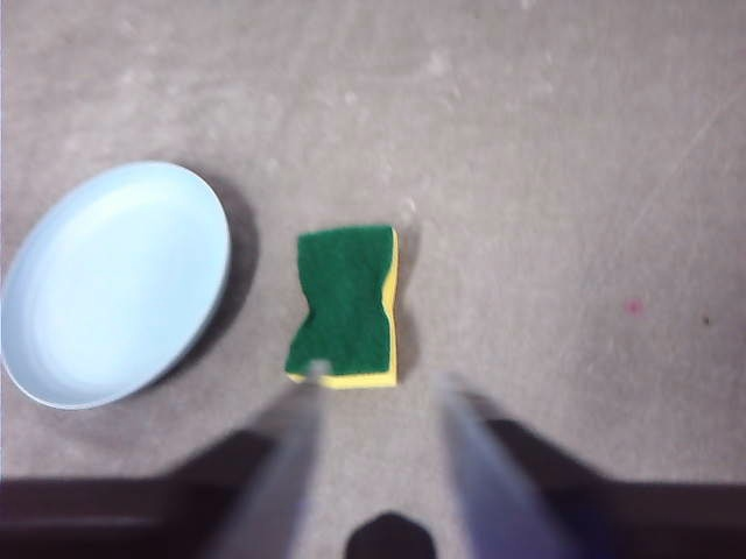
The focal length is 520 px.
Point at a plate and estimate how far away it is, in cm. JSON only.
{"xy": [114, 282], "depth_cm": 42.3}
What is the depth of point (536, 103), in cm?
38.6
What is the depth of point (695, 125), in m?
0.345
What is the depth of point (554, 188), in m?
0.356
